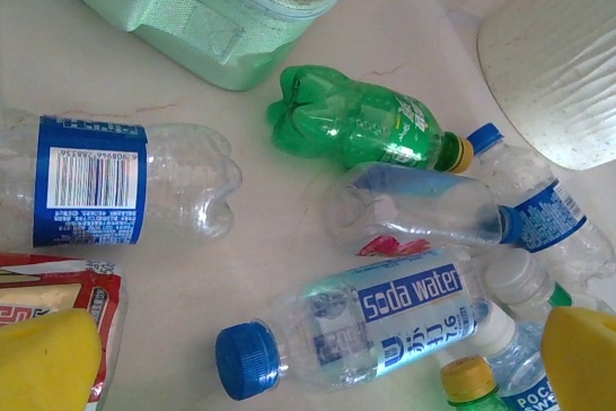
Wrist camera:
Q1. If someone at the camera is told to take the leftmost of the two, which do they pick, the green bottle @ (362,122) or the blue label @ (86,178)?
Options: the blue label | the green bottle
A1. the blue label

Q2. To slide the blue label @ (86,178) until it touches the green bottle @ (362,122), which way, right or left, must the blue label @ (86,178) be pushed as seen in the image?
Options: right | left
A2. right

Q3. Of two statements, 'the bin @ (594,54) is left of the centre' and 'the bin @ (594,54) is right of the centre', which is false, the second or the first?
Options: the second | the first
A3. the first

